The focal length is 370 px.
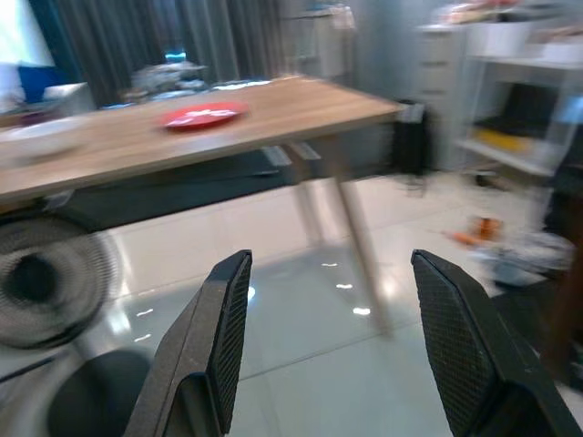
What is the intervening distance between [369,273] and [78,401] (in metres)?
0.818

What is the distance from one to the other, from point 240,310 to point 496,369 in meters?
0.054

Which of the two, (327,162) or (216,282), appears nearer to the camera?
(216,282)

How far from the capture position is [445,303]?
8.5cm

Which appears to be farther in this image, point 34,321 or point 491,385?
point 34,321

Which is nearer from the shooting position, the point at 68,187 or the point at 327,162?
the point at 68,187

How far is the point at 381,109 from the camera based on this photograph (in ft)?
2.603

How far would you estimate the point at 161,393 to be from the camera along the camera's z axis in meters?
0.063

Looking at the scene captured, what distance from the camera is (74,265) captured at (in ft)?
2.657

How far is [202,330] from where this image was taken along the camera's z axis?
0.243ft

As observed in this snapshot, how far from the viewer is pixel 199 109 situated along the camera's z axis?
903mm

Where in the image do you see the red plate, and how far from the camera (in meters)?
(205, 115), 0.861 meters

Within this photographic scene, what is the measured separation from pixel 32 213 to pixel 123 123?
291mm

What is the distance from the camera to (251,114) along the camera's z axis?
85.1 cm

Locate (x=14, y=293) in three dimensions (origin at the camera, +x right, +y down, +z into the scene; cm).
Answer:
(-57.8, 17.2, 77.9)

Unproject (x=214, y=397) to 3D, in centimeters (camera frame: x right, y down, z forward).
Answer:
(-1.3, 3.4, 6.8)

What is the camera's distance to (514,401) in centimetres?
6.3
